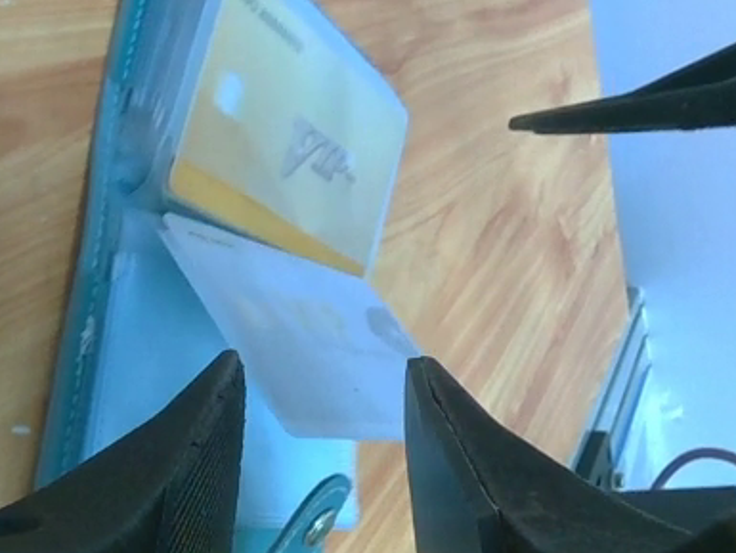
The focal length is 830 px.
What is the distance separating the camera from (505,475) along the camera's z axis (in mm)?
91

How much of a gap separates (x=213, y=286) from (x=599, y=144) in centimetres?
49.2

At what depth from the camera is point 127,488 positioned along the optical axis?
84 millimetres

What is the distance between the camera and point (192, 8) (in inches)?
6.84

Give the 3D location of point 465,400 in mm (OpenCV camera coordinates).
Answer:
(14, 18, 120)

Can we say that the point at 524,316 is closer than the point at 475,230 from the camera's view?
No

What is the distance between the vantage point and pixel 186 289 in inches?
7.06

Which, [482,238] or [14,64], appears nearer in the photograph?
[14,64]

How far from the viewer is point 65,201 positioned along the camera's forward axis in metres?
0.163

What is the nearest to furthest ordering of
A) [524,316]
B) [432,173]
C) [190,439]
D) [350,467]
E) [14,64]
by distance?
[190,439]
[14,64]
[350,467]
[432,173]
[524,316]

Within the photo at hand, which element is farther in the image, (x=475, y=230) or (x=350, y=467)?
(x=475, y=230)

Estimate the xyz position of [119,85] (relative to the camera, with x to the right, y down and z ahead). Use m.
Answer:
(-0.053, -0.041, 0.173)

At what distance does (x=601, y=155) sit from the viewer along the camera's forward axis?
0.610 meters

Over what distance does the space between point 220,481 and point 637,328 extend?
25.74 inches

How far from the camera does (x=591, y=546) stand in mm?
69

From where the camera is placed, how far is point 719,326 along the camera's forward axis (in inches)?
28.19

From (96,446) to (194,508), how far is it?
86 millimetres

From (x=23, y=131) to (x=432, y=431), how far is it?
0.099 m

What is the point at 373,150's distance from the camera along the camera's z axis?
237mm

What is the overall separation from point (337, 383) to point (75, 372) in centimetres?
5.3

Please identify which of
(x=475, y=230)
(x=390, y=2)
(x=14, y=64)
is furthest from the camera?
(x=475, y=230)

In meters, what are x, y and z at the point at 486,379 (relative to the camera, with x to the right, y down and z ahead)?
(0.053, 0.046, 0.373)

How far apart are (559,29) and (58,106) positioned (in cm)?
42.1
